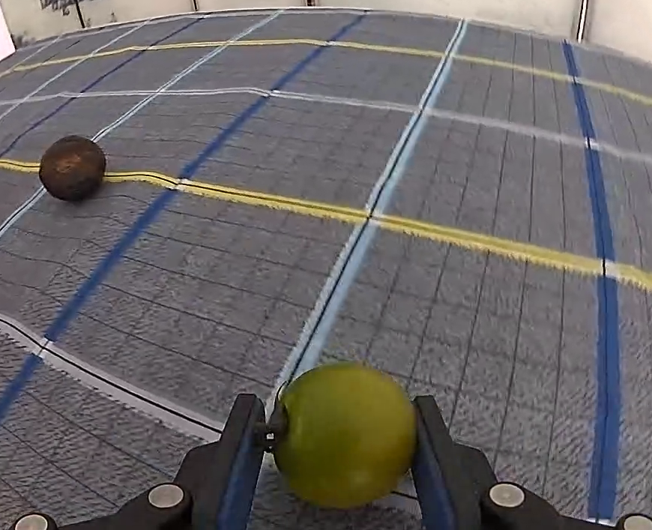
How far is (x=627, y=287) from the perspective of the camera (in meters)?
0.159

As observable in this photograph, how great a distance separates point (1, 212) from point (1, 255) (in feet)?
0.162

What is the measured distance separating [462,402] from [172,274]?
0.124 meters

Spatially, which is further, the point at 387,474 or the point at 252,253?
the point at 252,253

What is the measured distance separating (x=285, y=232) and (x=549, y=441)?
5.22 inches

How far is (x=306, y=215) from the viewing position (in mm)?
204

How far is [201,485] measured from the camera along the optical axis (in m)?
0.076

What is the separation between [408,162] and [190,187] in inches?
4.38

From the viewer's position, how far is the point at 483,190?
208 mm

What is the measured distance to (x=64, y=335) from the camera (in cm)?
16.7

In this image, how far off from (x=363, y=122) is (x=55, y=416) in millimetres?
219

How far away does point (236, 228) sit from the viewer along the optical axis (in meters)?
0.202

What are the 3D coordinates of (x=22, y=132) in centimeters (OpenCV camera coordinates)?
(-26.5, -11.9, 32.9)

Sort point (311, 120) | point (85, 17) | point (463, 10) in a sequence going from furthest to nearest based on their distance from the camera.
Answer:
point (85, 17) > point (463, 10) > point (311, 120)

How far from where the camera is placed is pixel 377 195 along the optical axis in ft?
0.688

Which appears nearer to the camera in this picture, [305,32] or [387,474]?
[387,474]

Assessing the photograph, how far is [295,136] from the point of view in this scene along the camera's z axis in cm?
25.4

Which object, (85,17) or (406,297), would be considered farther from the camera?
(85,17)

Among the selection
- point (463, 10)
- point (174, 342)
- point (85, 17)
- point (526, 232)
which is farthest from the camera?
point (85, 17)

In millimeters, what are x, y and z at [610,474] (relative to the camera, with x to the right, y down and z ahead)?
(86, 62, 110)

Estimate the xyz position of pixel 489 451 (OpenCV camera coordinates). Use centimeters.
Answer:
(4.8, 5.5, 12.2)

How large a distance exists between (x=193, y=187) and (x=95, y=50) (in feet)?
1.309

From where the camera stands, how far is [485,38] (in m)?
0.370
